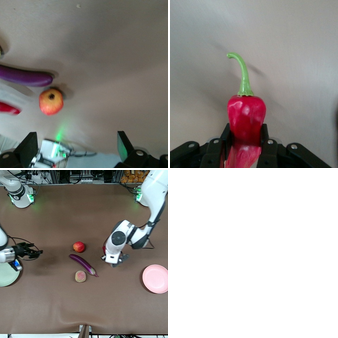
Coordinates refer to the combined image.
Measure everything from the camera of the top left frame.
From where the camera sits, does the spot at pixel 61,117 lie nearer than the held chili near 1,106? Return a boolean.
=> False
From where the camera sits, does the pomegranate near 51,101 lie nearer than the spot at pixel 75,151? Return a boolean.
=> True
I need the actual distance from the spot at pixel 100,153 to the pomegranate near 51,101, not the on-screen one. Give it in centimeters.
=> Around 69.5 cm.
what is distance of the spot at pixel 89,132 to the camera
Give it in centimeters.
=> Around 63.4 cm.
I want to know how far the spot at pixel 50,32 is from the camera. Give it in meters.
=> Around 0.265 m.
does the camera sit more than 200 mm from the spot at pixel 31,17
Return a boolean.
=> True
